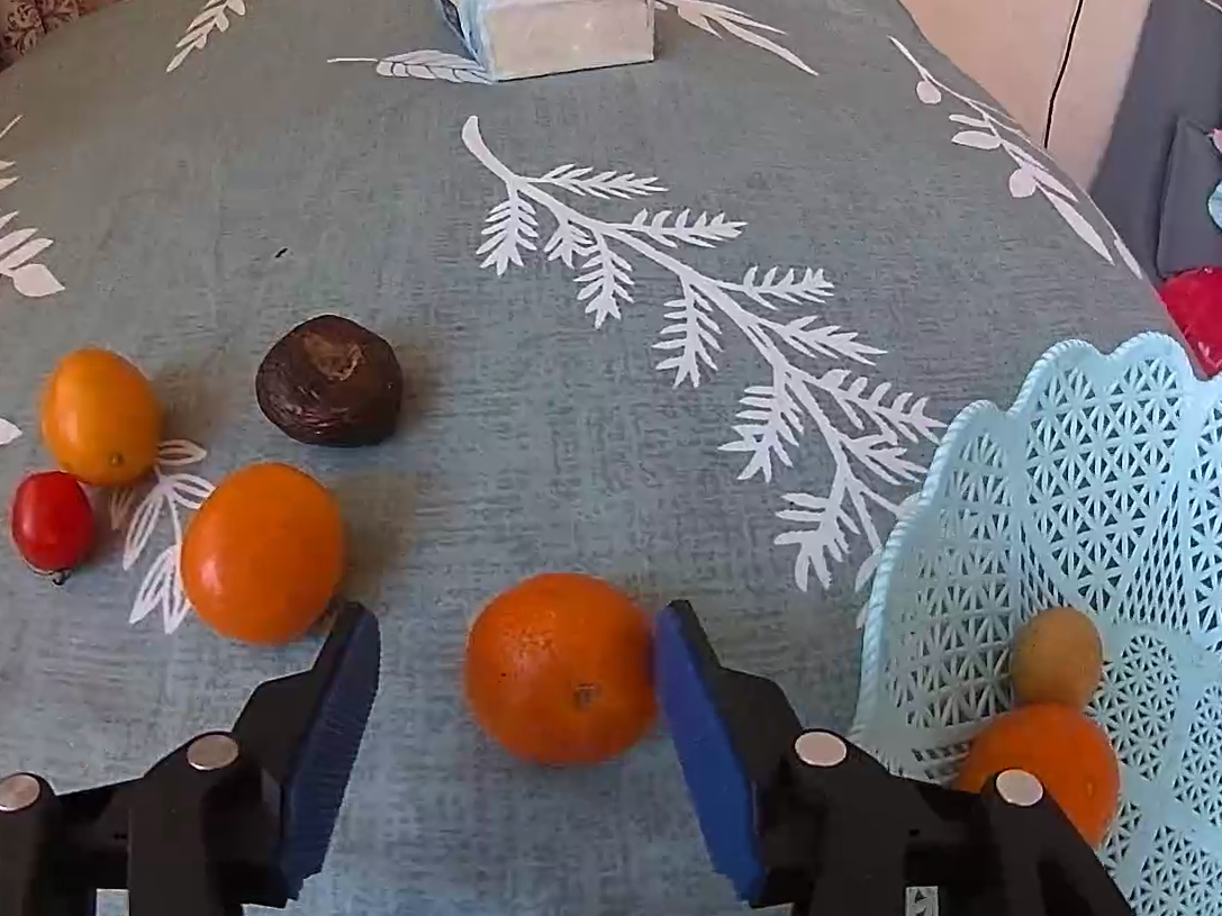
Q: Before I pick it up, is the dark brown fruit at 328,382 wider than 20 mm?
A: Yes.
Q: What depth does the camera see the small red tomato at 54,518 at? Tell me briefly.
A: Roughly 157 mm from the viewpoint.
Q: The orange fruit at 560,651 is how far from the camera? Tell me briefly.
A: It's about 121 mm away.
